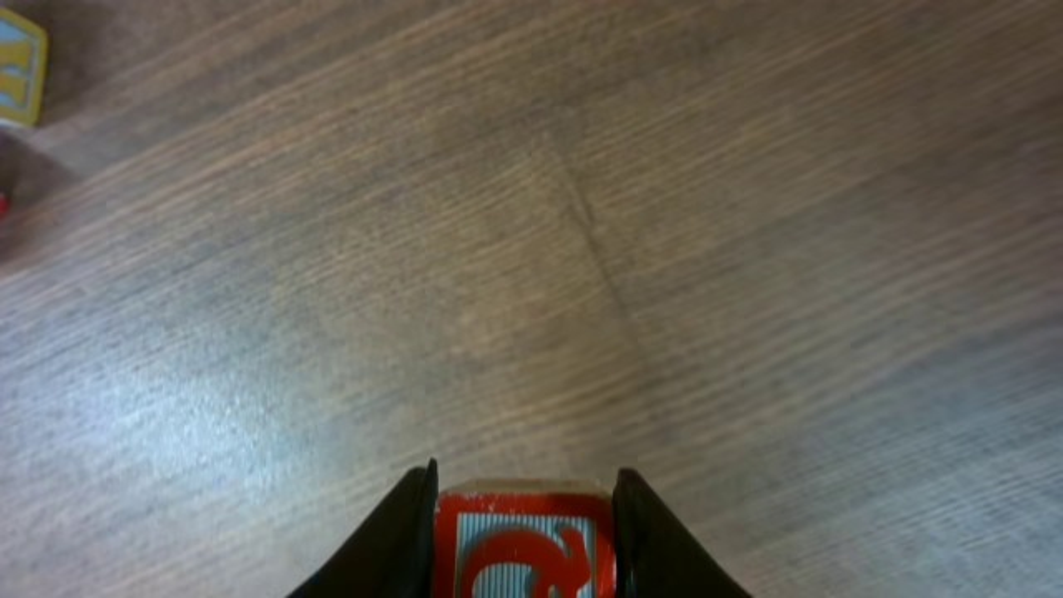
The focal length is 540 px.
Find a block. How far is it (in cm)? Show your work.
Location: (522, 530)
Edge pixels: (435, 539), (613, 539)
Size in the image = 613 - 435 = 178 px
True size ~ 2.7 cm
Depth = focal length * true size / size in the image = 540 * 2.7 / 178 = 8.2 cm
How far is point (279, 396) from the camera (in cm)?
15.4
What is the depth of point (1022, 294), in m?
0.14
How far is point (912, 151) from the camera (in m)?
0.14
